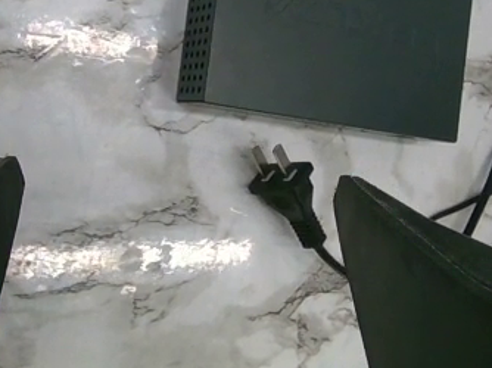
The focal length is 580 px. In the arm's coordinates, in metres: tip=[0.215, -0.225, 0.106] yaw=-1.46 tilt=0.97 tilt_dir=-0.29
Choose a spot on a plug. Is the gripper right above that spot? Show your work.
Plug: at (283, 186)
Where the gripper would land: (63, 165)
Offset right in the picture ≈ 0.095 m
Offset up in the picture ≈ -0.012 m
Picture right, in the arm's axes = (cos(yaw), sin(yaw)) = (cos(-1.46), sin(-1.46)) = (0.111, -0.994)
Picture up, in the arm's axes = (-sin(yaw), cos(yaw)) = (0.994, 0.111)
Move = offset right × picture right + offset up × picture up = 0.095 × (0.111, -0.994) + (-0.012) × (0.994, 0.111) = (-0.001, -0.096) m
Goal = tip + move = (0.215, -0.225) + (-0.001, -0.096) = (0.214, -0.321) m
Distance to move = √((-0.001)² + (-0.096)²) = 0.096 m
Lined up (within 0.02 m)? 0.096 ≥ 0.02, so no
